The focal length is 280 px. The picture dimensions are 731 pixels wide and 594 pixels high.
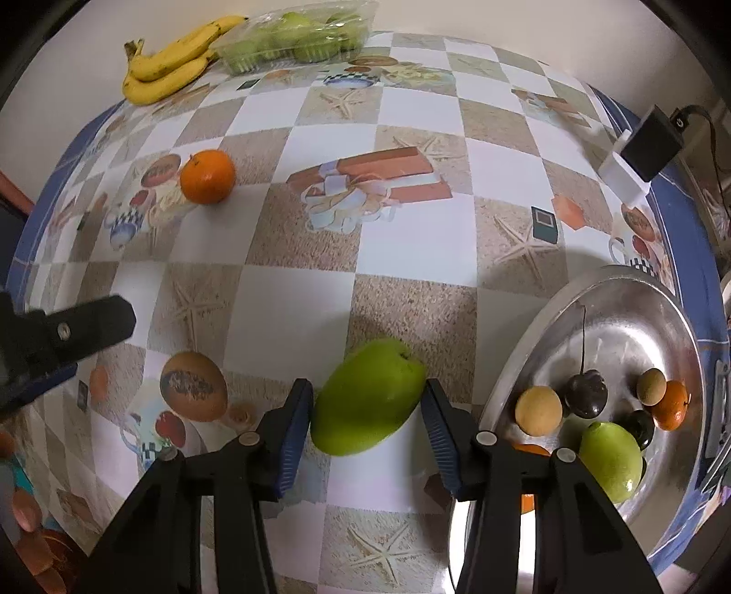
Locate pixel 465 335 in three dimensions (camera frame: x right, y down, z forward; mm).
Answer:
(52, 11, 138)

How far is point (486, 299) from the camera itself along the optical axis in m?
0.14

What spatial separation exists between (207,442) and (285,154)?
0.643 ft

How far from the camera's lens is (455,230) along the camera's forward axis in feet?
0.50

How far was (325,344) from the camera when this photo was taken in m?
0.14

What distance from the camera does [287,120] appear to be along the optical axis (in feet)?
0.60

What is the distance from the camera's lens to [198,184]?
142 millimetres

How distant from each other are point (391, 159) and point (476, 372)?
0.14m

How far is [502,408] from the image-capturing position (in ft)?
0.32

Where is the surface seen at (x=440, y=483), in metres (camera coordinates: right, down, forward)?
(0.038, 0.086, 0.120)

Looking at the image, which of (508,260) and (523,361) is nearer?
(523,361)

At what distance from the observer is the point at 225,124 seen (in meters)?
0.19

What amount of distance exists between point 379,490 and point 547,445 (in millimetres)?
95

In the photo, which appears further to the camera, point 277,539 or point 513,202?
point 513,202

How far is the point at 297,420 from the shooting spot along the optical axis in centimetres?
8.3

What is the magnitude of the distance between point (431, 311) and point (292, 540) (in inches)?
5.87

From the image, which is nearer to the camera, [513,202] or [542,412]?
[542,412]

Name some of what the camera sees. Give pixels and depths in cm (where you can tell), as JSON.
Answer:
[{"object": "small orange fruit", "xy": [672, 406]}, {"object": "glossy checked oilcloth table", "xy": [411, 238], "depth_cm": 15.2}, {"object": "long stem", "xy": [583, 342], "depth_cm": 12.7}, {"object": "matte tan round fruit", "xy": [538, 410], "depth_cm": 10.8}]
